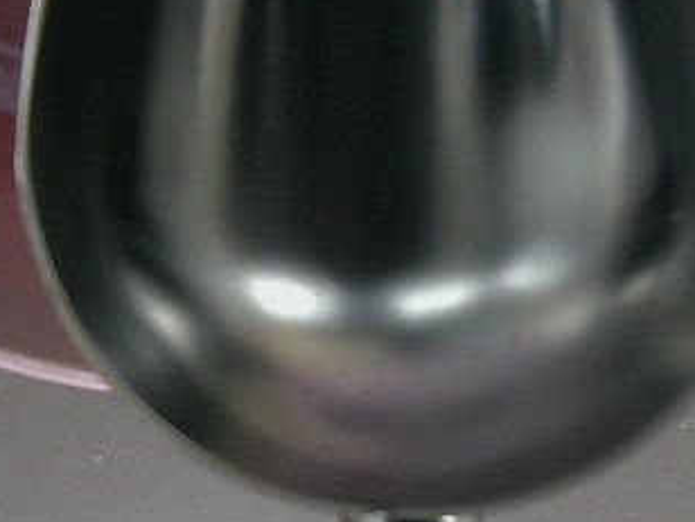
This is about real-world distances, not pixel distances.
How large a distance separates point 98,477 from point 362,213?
169mm

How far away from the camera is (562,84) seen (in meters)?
0.134

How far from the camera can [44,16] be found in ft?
0.461

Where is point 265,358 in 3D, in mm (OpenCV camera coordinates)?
(-10, 12, 126)

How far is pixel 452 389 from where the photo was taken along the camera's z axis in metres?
0.125

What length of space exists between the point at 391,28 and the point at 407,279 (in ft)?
0.104

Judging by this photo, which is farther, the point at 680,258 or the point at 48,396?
the point at 48,396

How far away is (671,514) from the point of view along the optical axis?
1.044 feet

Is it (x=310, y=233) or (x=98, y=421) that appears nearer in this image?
(x=310, y=233)

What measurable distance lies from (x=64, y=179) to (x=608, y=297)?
0.070 m

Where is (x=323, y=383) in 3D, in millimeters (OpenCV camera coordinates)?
(-3, 15, 125)

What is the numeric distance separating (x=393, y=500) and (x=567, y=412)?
0.025 metres

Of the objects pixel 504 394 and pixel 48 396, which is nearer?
pixel 504 394

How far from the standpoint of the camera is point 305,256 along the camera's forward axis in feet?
0.416

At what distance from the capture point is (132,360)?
0.420ft

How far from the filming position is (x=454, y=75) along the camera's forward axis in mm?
132

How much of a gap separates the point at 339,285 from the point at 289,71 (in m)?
0.027

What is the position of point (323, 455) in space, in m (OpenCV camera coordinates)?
(-0.003, 0.023, 0.123)

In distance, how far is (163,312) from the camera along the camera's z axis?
12.9cm

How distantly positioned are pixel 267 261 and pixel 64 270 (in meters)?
0.026

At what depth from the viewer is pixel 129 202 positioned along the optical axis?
0.429 ft
